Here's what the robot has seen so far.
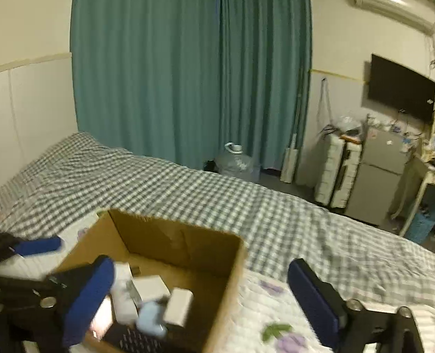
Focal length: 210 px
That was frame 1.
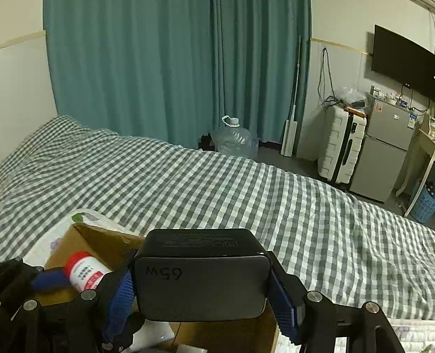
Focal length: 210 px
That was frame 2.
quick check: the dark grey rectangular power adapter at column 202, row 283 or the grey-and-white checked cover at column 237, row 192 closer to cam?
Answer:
That would be the dark grey rectangular power adapter.
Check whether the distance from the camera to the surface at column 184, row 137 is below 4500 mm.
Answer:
Yes.
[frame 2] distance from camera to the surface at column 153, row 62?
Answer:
That's 1245 mm.
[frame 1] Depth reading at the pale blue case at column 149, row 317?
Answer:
Depth: 237 mm.
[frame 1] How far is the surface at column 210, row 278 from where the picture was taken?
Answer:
Looks like 309 mm.
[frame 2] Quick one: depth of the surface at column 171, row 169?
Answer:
433 mm.
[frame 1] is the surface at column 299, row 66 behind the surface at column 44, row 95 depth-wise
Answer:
Yes.
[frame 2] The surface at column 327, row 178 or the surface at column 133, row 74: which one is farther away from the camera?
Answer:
The surface at column 327, row 178 is farther.
